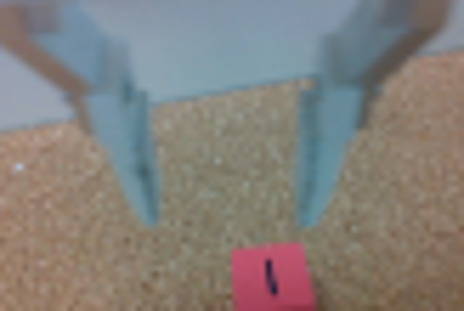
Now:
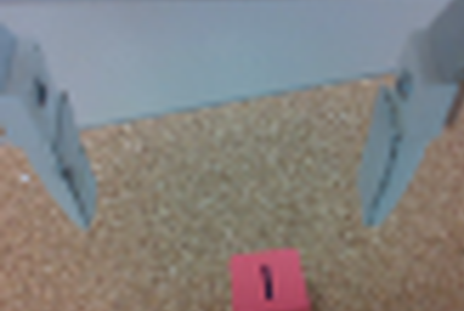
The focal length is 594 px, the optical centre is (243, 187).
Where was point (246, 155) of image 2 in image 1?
[247, 146]
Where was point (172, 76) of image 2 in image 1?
[170, 64]
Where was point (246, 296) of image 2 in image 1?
[249, 293]
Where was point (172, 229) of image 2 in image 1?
[171, 222]
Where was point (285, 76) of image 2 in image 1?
[287, 64]
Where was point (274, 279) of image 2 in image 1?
[278, 274]
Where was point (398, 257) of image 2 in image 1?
[405, 251]
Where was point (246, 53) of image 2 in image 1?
[246, 41]
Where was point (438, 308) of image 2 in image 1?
[447, 304]
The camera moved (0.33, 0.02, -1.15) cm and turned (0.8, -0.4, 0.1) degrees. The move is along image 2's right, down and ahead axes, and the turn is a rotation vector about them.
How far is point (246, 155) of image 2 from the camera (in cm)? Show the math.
Same point in image 1: (247, 146)
Lens distortion: small
Corrected for the turn = (247, 146) rotated by (-0.8, 0.4, -0.1) degrees = (251, 154)
Parallax in x = 251 - 246 = 5 px, too small to triangulate
Estimated depth ≈ 38.6 cm
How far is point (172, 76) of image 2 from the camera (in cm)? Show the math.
Same point in image 1: (170, 64)
Lens distortion: small
Corrected for the turn = (170, 64) rotated by (-0.8, 0.4, -0.1) degrees = (174, 73)
Parallax in y = 73 - 76 = -3 px, too small to triangulate
Estimated depth ≈ 42.5 cm
